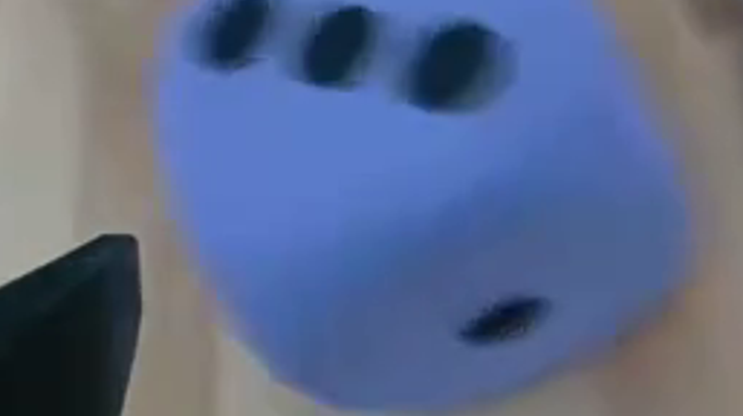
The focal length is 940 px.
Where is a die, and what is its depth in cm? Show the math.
Location: (414, 160)
Edges: (200, 264), (618, 41)
Apparent size = √((618 − 200)² + (264 − 41)²) = 474 px
Real size ≈ 7.5 cm
Distance = focal length × real size / apparent size = 940 × 7.5 / 474 = 14.9 cm
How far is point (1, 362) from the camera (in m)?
0.076
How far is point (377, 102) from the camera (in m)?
0.150
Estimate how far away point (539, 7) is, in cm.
14.9
